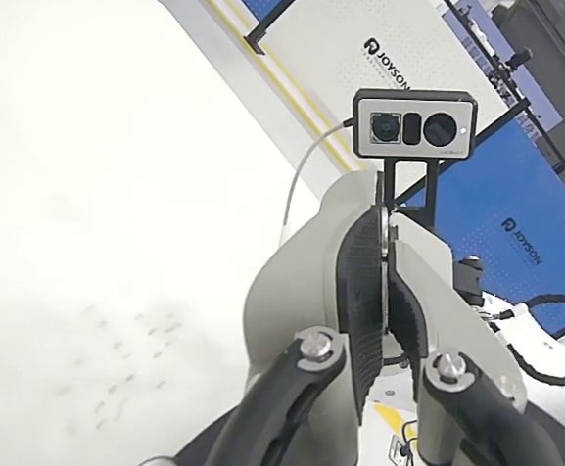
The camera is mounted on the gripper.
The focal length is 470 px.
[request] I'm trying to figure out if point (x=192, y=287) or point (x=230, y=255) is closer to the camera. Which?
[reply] Point (x=192, y=287)
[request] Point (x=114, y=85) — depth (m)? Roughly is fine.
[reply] 0.53m
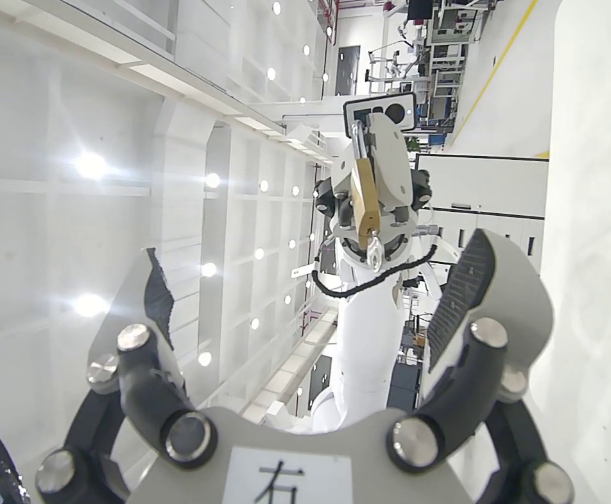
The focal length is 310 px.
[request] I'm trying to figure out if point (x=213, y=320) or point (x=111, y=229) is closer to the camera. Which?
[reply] Point (x=111, y=229)
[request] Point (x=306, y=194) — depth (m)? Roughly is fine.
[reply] 7.02m
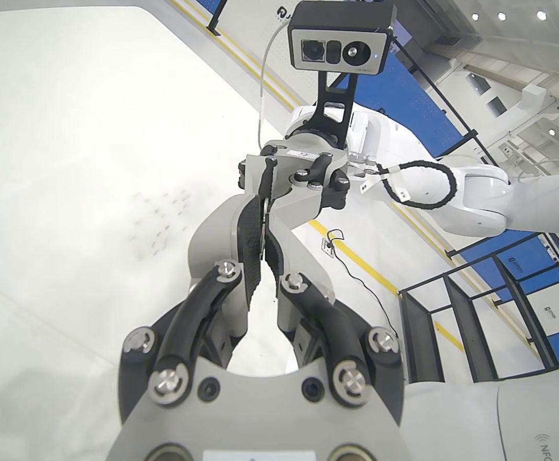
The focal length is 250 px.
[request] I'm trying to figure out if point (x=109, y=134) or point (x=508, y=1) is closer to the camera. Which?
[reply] Point (x=109, y=134)
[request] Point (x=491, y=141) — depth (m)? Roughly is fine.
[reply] 4.35m
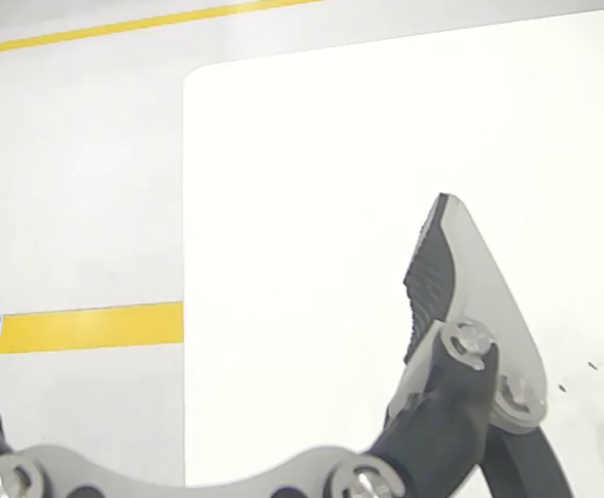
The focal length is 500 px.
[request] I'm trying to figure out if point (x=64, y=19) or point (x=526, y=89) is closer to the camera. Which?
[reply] Point (x=526, y=89)
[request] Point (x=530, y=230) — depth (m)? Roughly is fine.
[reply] 0.36m
